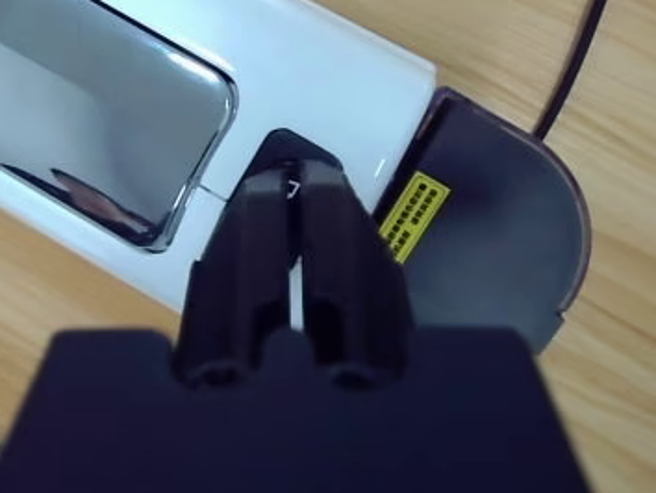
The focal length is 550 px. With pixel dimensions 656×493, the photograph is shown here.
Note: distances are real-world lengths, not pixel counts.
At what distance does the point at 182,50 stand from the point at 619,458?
378mm

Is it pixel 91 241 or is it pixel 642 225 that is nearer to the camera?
pixel 91 241

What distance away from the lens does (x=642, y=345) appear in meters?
0.357

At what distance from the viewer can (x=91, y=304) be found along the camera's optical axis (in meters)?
0.387

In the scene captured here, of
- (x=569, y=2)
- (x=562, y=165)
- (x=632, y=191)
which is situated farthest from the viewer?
(x=632, y=191)

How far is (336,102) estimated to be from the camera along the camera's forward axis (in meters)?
0.131

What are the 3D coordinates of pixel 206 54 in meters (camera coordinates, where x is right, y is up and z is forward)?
(-0.029, 0.046, 0.127)

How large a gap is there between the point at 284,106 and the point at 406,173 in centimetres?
6.2

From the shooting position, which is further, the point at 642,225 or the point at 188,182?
the point at 642,225

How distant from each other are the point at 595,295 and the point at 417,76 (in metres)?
0.260

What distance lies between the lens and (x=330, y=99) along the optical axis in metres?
0.131

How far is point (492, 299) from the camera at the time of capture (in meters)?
0.185

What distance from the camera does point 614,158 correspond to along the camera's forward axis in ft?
1.088

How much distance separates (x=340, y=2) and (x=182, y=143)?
9.25 inches

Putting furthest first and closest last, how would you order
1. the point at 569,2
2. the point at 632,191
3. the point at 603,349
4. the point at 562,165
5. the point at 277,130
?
the point at 603,349 > the point at 632,191 > the point at 569,2 > the point at 562,165 > the point at 277,130

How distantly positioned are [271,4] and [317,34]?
0.049ft

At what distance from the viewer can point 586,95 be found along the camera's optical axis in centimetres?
32.4

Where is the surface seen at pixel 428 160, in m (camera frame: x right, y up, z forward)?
(0.032, 0.027, 0.176)

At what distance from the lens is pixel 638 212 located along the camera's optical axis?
0.338m

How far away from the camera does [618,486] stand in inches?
14.98

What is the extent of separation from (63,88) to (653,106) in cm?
32.0

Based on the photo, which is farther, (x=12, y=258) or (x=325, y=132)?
(x=12, y=258)

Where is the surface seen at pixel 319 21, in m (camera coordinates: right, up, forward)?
(-0.002, 0.061, 0.145)
